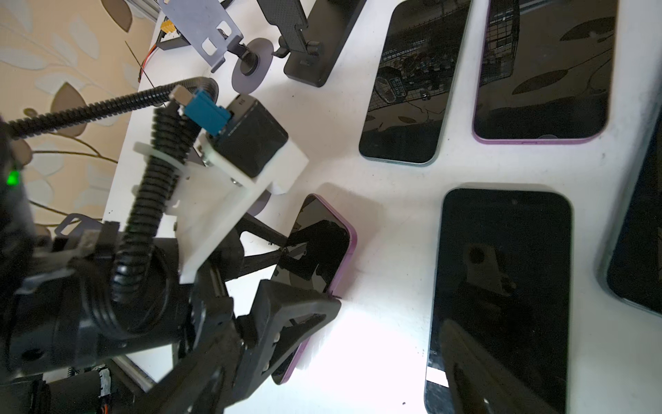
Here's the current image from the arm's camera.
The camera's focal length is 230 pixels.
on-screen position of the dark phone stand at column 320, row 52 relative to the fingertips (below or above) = above
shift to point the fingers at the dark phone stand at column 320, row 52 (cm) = 1.7 to the left, then 10.8 up
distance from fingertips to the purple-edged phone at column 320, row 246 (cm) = 9.4
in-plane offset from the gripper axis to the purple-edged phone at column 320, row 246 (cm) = 1.3 to the left, then 2.7 down
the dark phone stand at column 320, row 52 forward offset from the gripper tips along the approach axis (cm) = 22.7
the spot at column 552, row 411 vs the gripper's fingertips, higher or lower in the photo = lower
